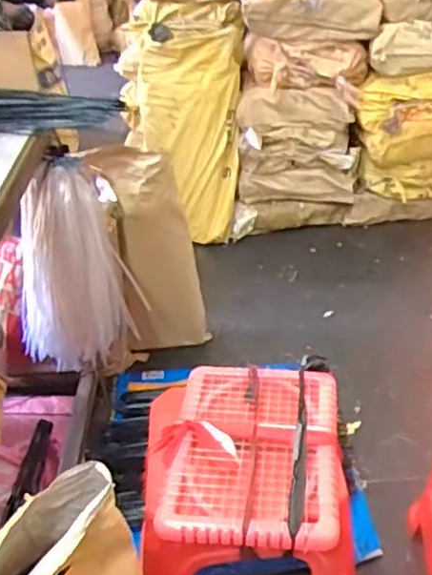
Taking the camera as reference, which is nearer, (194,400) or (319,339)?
(194,400)

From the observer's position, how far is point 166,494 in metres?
0.828

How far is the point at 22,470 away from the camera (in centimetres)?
140.7

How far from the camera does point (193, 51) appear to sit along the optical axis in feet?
6.473

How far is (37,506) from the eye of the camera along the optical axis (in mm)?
633

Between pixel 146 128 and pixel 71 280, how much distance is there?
35.68 inches

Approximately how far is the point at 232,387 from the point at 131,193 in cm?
57.0

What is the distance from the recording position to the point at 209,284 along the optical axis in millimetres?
1960

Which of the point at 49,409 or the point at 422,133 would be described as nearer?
the point at 49,409

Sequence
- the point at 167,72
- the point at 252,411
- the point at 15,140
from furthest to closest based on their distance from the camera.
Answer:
1. the point at 167,72
2. the point at 15,140
3. the point at 252,411

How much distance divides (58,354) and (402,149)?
136.2 cm

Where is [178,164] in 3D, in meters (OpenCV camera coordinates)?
(-0.116, -0.389, 2.061)

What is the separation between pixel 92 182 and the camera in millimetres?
1358

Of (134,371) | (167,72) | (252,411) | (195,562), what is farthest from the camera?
(167,72)

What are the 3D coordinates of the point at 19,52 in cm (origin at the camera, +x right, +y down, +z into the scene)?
(-34.4, -41.0, 117.2)

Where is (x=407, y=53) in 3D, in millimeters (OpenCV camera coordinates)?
(598, -723, 1999)

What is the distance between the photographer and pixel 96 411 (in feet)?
5.297

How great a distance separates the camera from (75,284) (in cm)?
133.6

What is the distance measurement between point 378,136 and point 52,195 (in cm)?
126.2

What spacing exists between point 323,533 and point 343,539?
7.2 cm

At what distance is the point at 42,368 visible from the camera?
1529mm

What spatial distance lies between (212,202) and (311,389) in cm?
129.4
